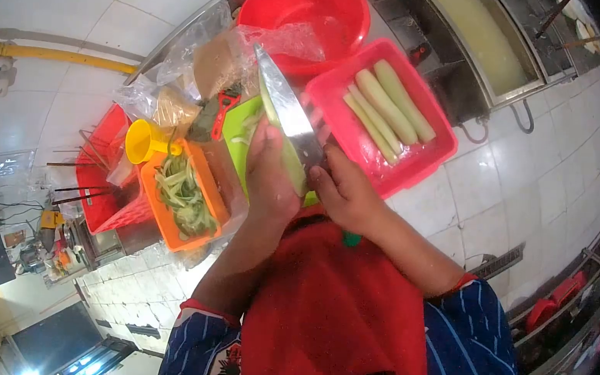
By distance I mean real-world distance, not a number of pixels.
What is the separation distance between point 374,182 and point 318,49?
1.210ft

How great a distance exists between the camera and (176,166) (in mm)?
597

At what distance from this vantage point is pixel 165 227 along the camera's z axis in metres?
0.668

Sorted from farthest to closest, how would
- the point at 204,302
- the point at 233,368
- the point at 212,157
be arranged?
the point at 212,157
the point at 204,302
the point at 233,368

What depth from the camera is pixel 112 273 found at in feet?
8.283

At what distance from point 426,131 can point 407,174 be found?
0.114m

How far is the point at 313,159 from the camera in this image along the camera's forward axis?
291mm

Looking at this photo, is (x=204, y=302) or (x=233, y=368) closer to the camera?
(x=233, y=368)

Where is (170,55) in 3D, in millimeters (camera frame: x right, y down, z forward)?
(-341, -369, 500)

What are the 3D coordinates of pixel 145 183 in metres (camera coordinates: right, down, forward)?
(-0.497, -0.015, 0.646)

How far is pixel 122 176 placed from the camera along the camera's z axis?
82.5 centimetres

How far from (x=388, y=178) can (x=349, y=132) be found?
0.466 feet

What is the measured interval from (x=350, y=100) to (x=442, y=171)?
1.036m

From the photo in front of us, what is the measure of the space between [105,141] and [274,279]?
3.594 feet

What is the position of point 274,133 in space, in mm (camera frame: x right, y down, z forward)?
(-29, -63, 268)

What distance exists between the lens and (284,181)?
284 millimetres

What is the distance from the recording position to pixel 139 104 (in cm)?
54.1

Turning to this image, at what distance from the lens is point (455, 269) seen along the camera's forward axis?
30.0 centimetres

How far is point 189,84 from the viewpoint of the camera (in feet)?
2.005

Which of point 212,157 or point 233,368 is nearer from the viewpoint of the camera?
point 233,368

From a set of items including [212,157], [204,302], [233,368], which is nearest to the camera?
[233,368]

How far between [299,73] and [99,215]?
3.980 feet
